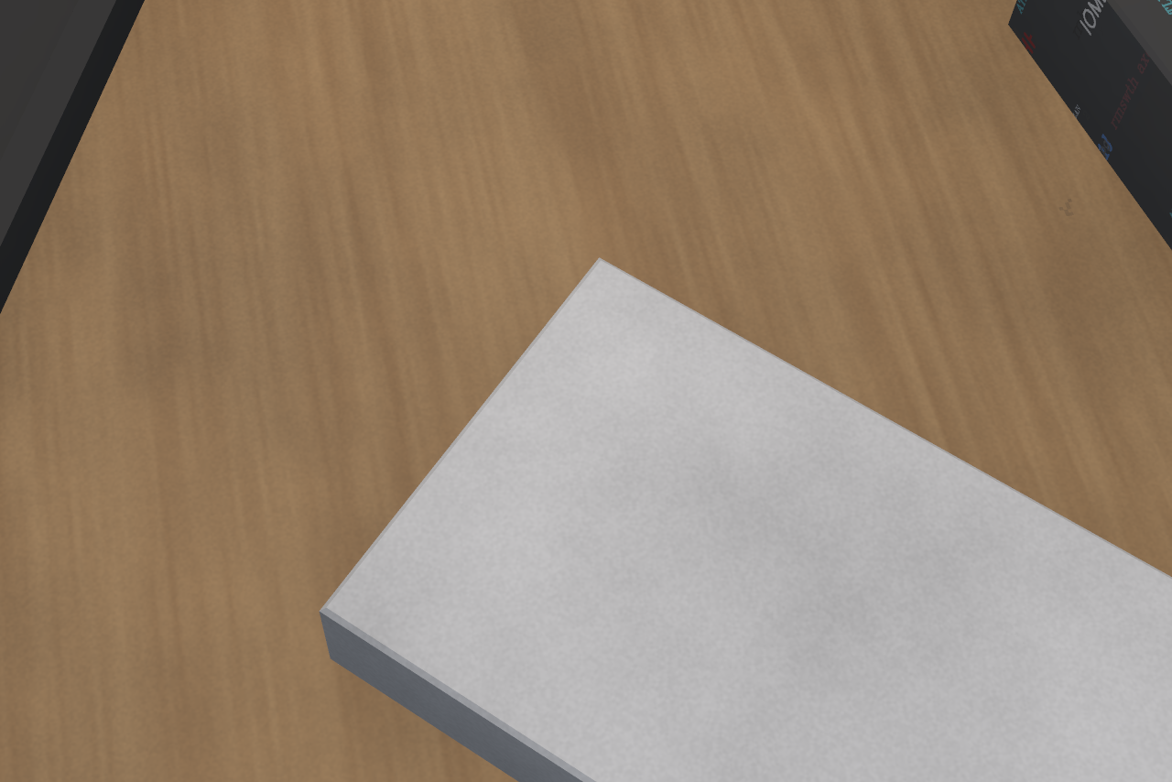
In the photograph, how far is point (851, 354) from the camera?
30.6cm

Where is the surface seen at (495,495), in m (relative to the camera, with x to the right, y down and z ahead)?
(-0.014, 0.016, 0.266)

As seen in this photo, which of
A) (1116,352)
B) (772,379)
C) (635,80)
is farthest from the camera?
(635,80)

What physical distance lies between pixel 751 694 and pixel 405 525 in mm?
57

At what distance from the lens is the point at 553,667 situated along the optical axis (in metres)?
0.253

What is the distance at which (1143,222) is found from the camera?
12.70 inches

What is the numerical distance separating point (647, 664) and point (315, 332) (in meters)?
0.090

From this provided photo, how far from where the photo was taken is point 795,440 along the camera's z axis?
0.897 feet

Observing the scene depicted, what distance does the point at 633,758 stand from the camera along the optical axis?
0.247 meters

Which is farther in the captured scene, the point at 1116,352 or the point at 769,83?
the point at 769,83

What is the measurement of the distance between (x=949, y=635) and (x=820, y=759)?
1.10 inches

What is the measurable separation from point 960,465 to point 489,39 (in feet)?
0.422

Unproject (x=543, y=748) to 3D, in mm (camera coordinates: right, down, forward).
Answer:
(-6, 50, 247)

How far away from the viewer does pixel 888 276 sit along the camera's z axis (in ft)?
1.032

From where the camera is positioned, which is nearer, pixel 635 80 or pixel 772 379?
pixel 772 379

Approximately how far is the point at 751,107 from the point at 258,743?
0.491ft

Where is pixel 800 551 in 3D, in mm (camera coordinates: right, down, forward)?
(32, 24, 264)

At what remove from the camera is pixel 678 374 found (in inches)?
10.96

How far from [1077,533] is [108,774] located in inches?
5.94

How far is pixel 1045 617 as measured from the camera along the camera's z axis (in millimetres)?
260

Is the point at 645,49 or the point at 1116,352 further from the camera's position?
the point at 645,49

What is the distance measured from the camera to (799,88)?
335 millimetres

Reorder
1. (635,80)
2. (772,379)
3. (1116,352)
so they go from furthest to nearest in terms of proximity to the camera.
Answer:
(635,80) > (1116,352) > (772,379)
